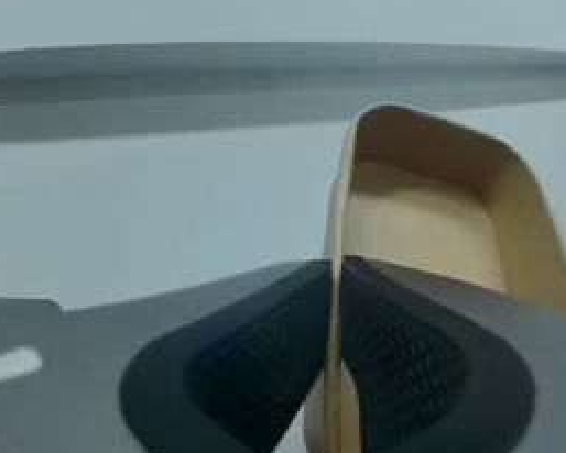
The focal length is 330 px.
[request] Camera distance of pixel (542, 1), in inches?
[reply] 35
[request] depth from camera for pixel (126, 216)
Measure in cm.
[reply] 76
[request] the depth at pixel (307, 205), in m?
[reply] 0.85
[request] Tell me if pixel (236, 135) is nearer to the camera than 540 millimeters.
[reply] nope
